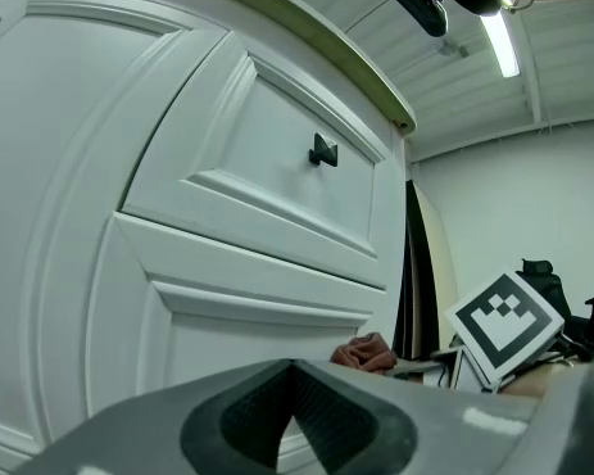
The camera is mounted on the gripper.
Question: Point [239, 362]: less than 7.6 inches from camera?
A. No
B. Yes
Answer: B

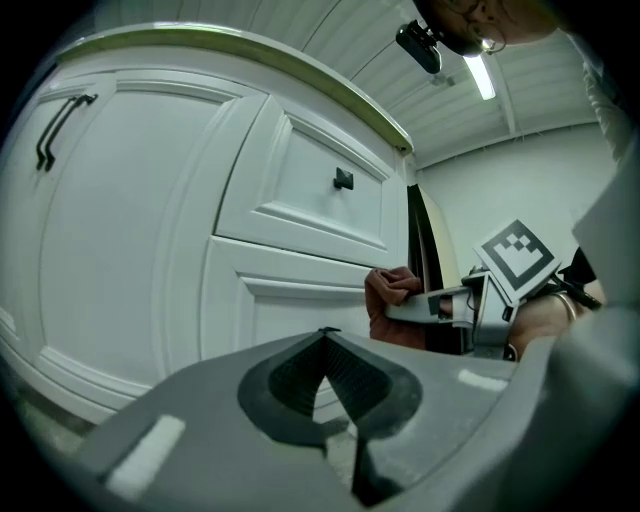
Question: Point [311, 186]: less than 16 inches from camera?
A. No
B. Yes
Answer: B

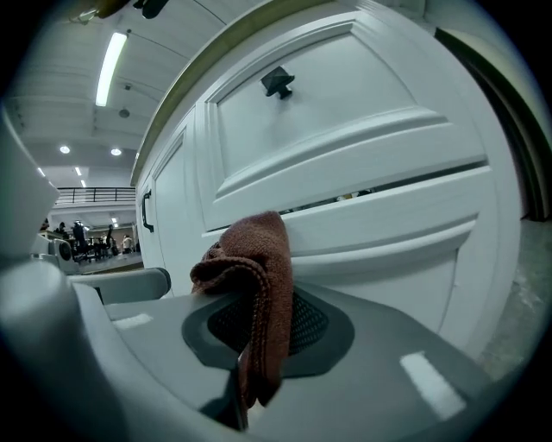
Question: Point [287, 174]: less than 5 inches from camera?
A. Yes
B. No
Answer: A

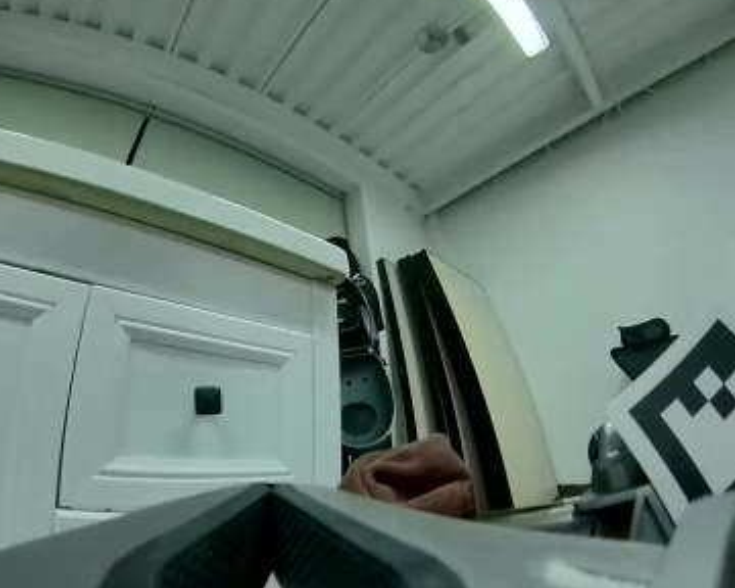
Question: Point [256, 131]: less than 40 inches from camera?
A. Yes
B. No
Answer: B

